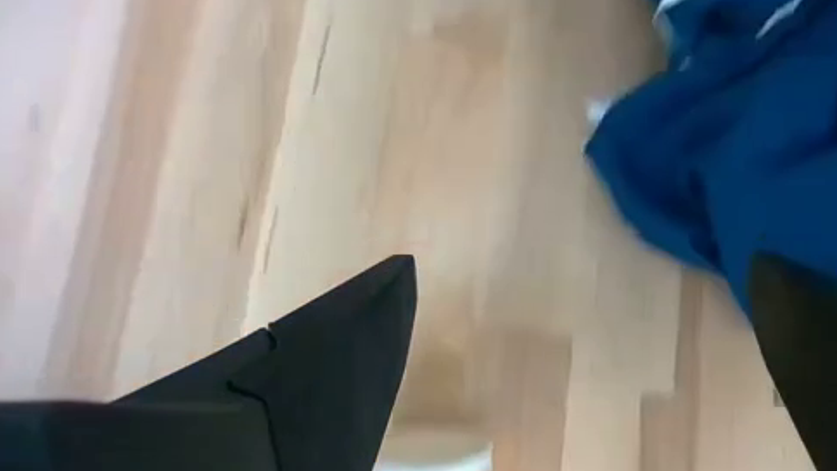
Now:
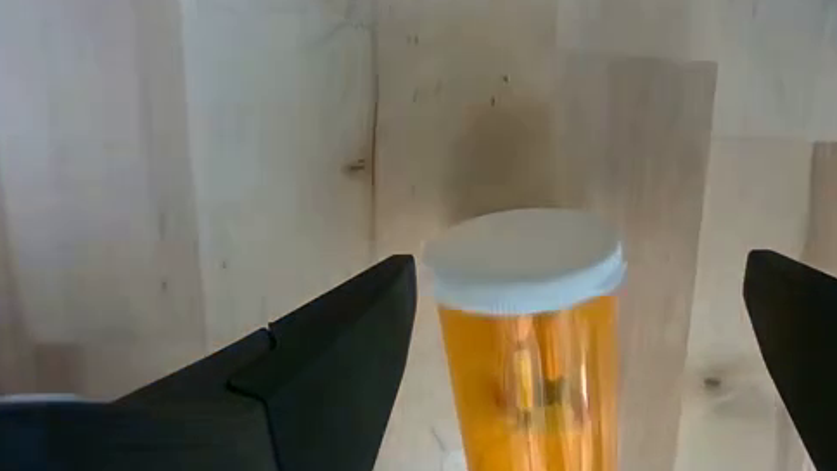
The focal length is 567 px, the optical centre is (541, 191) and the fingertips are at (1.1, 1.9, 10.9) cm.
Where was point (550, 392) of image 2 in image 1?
out of view
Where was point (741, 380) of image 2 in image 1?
out of view
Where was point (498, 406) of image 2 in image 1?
out of view
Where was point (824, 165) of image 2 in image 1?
[649, 409]
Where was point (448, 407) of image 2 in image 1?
out of view
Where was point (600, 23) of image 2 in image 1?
[502, 302]
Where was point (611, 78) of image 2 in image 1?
[504, 339]
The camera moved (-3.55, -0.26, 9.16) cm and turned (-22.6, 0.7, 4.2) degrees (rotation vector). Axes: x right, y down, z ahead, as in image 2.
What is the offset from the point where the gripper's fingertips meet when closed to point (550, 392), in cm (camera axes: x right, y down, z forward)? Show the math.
Match in image 1: out of view, so can't triangulate
Estimated depth: about 12.0 cm
Right of the camera = (x - centre x) * depth / focal length = (550 - 541) * 12.0 / 567 = 0.2 cm
Down from the camera = (y - centre y) * depth / focal length = (392 - 191) * 12.0 / 567 = 4.3 cm
Offset = (right, down, depth) - fingertips = (0.2, 4.3, 12.0) - (1.1, 1.9, 10.9) = (-0.9, 2.4, 1.1) cm
Would closing now pinch that exact spot? no
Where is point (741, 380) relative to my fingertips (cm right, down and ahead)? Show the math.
Match in image 1: out of view, so can't triangulate
Estimated depth: about 17.5 cm
Right of the camera = (x - centre x) * depth / focal length = (741 - 541) * 17.5 / 567 = 6.2 cm
Down from the camera = (y - centre y) * depth / focal length = (380 - 191) * 17.5 / 567 = 5.8 cm
Offset = (right, down, depth) - fingertips = (6.2, 5.8, 17.5) - (1.1, 1.9, 10.9) = (5.1, 3.9, 6.6) cm
Would closing now pinch that exact spot? no
